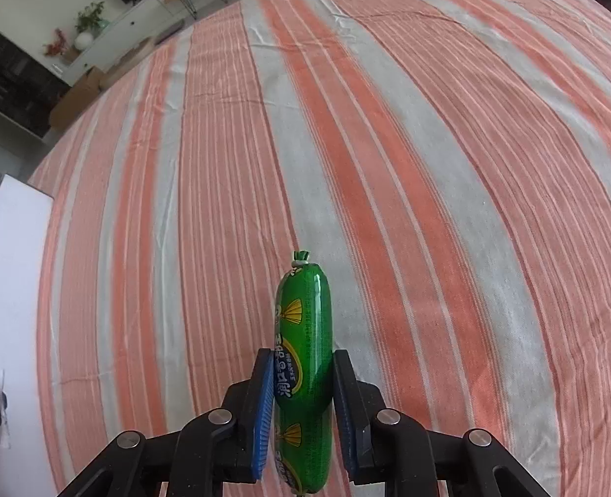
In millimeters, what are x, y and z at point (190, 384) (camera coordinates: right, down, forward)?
(-67, 78, 155)

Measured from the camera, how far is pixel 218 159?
0.686ft

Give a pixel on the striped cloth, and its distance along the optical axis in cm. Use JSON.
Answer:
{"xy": [426, 200], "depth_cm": 14.4}

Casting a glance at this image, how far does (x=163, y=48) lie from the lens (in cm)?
36.7

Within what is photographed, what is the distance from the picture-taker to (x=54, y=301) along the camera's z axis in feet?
0.808

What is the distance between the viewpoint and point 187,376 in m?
0.157

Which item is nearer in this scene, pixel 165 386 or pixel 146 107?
pixel 165 386

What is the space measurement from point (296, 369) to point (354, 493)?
7.5cm

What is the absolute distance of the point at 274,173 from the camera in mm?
185

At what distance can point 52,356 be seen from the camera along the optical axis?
8.68 inches

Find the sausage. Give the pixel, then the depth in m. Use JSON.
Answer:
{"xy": [304, 348], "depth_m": 0.102}

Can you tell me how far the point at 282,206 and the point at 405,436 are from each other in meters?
0.137

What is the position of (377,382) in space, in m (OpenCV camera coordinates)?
(0.033, 0.059, 0.123)

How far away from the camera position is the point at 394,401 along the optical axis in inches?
4.59

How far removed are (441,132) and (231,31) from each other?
29.8cm

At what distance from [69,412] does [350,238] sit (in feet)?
0.951

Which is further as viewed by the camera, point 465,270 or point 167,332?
point 167,332

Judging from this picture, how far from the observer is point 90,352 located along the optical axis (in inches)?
7.75
